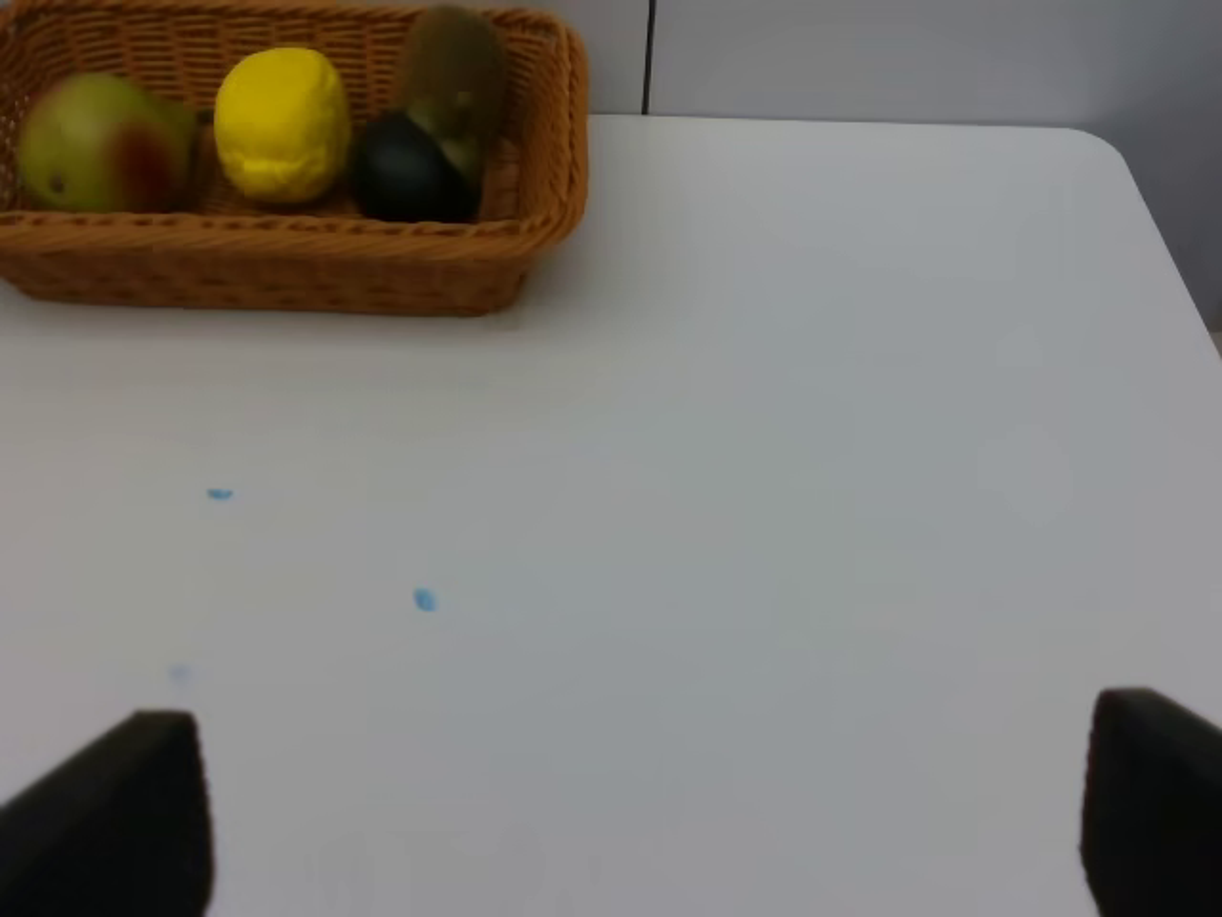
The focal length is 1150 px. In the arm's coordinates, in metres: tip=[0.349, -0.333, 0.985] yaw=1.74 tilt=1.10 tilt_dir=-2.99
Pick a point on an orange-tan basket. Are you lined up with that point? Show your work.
Orange-tan basket: at (226, 253)
Going straight down, the gripper lands: below the picture
Error right in the picture ≈ -0.157 m
Error up in the picture ≈ 0.328 m
Picture right, in the arm's axes = (cos(yaw), sin(yaw)) = (cos(1.74), sin(1.74)) = (-0.168, 0.986)
Picture up, in the arm's axes = (-sin(yaw), cos(yaw)) = (-0.986, -0.168)
Move = error right × picture right + error up × picture up = -0.157 × (-0.168, 0.986) + 0.328 × (-0.986, -0.168) = (-0.297, -0.210) m
New position = tip + move = (0.349, -0.333) + (-0.297, -0.210) = (0.052, -0.543) m
Length of the move = √((-0.297)² + (-0.210)²) = 0.364 m
Lined up (within 0.02 m)? 0.364 ≥ 0.02, so no
